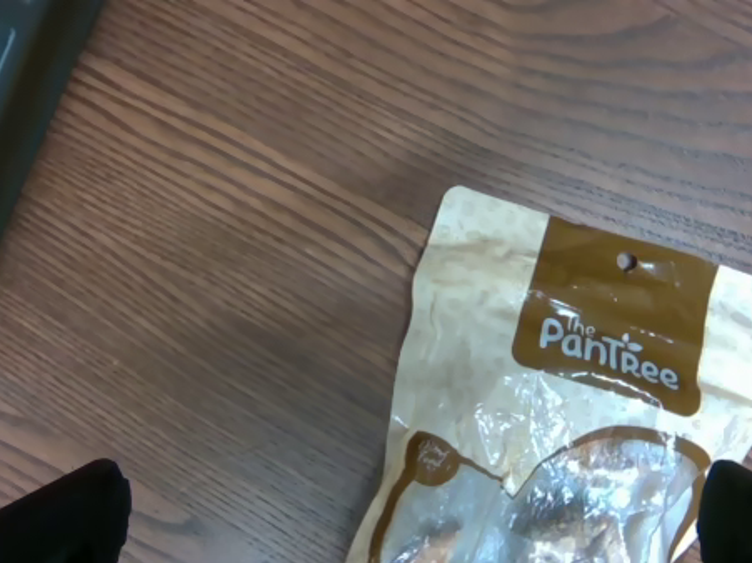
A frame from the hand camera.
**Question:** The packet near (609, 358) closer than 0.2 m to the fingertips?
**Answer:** Yes

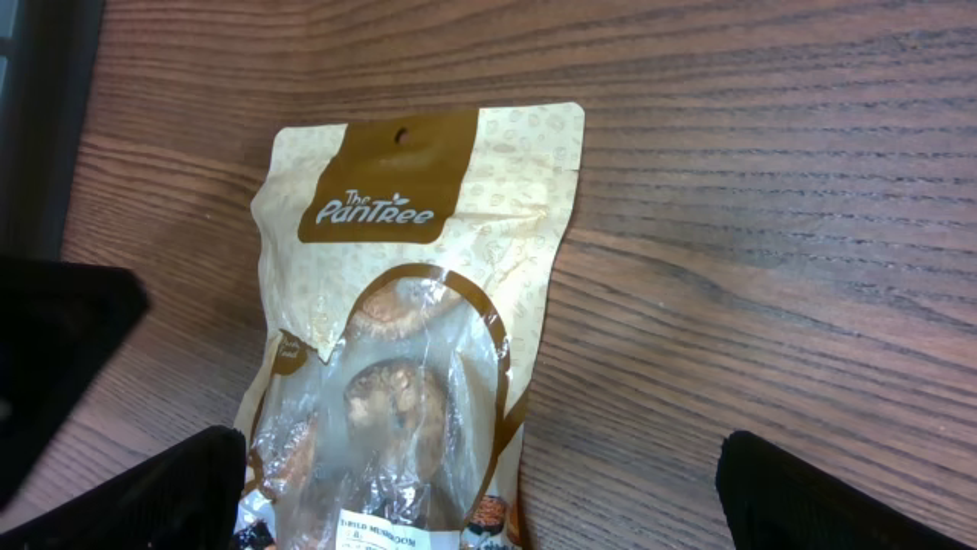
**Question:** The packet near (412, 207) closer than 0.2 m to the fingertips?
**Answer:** Yes

